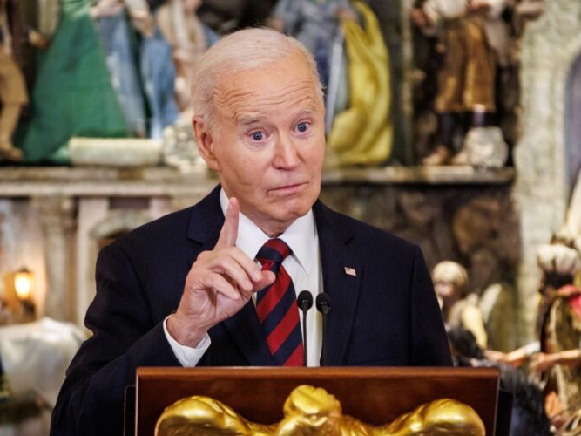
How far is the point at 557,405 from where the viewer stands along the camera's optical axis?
16.7 m

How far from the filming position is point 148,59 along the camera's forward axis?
1928 centimetres

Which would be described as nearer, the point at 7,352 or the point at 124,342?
the point at 124,342

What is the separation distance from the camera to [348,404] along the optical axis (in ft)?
13.1

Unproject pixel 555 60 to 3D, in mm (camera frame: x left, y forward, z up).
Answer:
(-2030, 19485, 1205)

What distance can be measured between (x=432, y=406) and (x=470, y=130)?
15.8m

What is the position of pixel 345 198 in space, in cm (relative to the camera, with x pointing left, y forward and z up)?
(-42, 1944, 15)

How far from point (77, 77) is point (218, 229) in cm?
1413

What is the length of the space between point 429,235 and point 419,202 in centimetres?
26

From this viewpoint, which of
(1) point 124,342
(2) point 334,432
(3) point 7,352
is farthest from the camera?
(3) point 7,352

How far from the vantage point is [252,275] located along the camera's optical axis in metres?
4.20

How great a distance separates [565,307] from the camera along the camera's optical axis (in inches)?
659

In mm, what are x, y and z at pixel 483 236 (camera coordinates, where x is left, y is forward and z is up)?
(-1495, 19735, -145)

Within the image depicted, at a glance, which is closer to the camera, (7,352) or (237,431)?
(237,431)

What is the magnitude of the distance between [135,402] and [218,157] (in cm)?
116

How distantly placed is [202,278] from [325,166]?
15123mm

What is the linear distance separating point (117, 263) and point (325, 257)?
44cm

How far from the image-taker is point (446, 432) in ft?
13.0

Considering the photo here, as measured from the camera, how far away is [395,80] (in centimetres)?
1994

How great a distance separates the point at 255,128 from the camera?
498 cm

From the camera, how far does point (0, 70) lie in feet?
62.8

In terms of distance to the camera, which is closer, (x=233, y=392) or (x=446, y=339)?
(x=233, y=392)

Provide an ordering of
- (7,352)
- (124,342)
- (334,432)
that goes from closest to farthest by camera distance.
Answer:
(334,432) < (124,342) < (7,352)
